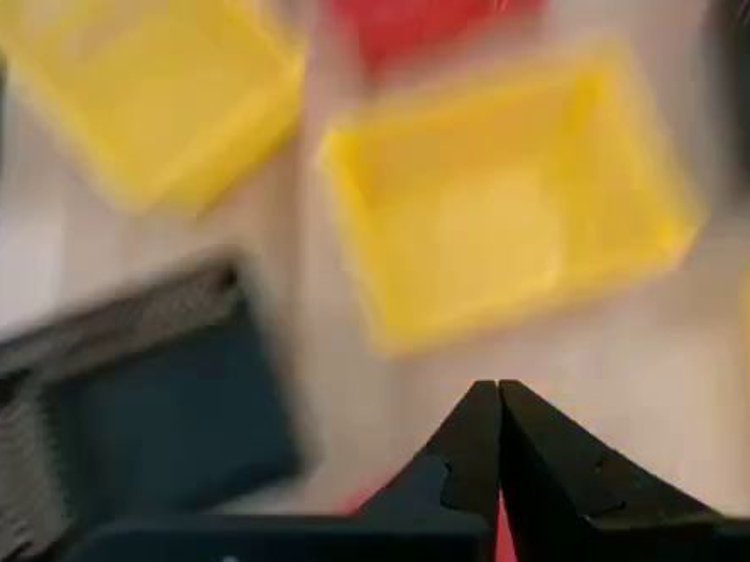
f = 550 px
**For someone behind the camera facing the same way, is the yellow basket near (517, 209) on their left-hand side?**
no

**Is the claim 'the yellow basket near (517, 209) is not on the right side of the photo' correct?**
no

